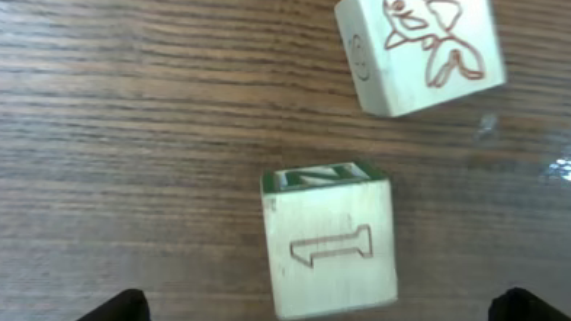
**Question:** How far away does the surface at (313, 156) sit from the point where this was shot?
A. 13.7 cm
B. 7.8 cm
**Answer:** A.

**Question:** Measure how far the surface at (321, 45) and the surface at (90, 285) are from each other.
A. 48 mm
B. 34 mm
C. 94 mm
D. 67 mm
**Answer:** C.

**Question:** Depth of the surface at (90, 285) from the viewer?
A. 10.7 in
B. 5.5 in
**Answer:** B.

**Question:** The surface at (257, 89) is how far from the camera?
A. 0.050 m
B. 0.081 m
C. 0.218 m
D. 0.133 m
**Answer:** D.

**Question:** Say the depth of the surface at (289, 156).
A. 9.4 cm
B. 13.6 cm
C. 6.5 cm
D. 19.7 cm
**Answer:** B.

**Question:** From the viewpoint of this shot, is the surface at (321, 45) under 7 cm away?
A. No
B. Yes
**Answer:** A.

